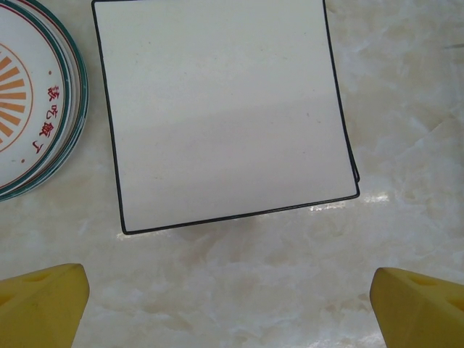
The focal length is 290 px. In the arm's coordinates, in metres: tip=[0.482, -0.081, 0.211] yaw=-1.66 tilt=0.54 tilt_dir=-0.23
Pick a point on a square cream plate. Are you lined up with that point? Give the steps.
Square cream plate: pixel (225, 106)
Spot straight below the gripper: (212, 226)
Error right in the image ≈ 0.007 m
Error up in the image ≈ 0.108 m
Image right, in the arm's axes = (cos(yaw), sin(yaw)) = (cos(-1.66), sin(-1.66)) = (-0.089, -0.996)
Image up, in the arm's axes = (-sin(yaw), cos(yaw)) = (0.996, -0.089)
Move = error right · image right + error up · image up = 0.007 · (-0.089, -0.996) + 0.108 · (0.996, -0.089) = (0.107, -0.017) m
New position = tip + move = (0.482, -0.081) + (0.107, -0.017) = (0.589, -0.098) m
Length of the move = √(0.107² + (-0.017)²) = 0.108 m
Lined up (within 0.02 m)? 0.108 ≥ 0.02, so no
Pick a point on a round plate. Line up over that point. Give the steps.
Round plate: pixel (34, 80)
Spot straight below the gripper: (212, 226)
Error right in the image ≈ -0.162 m
Error up in the image ≈ 0.131 m
Image right, in the arm's axes = (cos(yaw), sin(yaw)) = (cos(-1.66), sin(-1.66)) = (-0.089, -0.996)
Image up, in the arm's axes = (-sin(yaw), cos(yaw)) = (0.996, -0.089)
Move = error right · image right + error up · image up = -0.162 · (-0.089, -0.996) + 0.131 · (0.996, -0.089) = (0.145, 0.150) m
New position = tip + move = (0.482, -0.081) + (0.145, 0.150) = (0.627, 0.069) m
Length of the move = √(0.145² + 0.150²) = 0.209 m
Lined up to begin with (within 0.02 m)? 0.209 ≥ 0.02, so no
